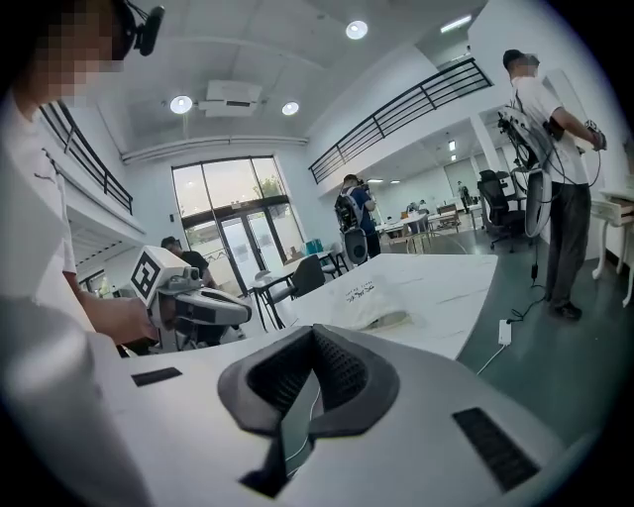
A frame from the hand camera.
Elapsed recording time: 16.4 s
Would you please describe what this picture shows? A fisheye view of a bright, high-ceilinged indoor workspace shows several people, some wearing equipment on their backs, among tables and chairs, with a dark gripper in the foreground.
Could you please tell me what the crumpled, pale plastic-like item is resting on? It is resting on the white table.
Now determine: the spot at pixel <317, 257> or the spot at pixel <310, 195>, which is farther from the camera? The more distant is the spot at pixel <310, 195>.
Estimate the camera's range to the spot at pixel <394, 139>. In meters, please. Roughly 3.12 m.
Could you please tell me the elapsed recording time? The elapsed recording time is 16.4 seconds.
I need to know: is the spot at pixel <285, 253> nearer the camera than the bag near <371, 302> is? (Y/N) N
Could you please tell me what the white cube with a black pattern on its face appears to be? It appears to be a cube-shaped marker mounted on a handheld device.
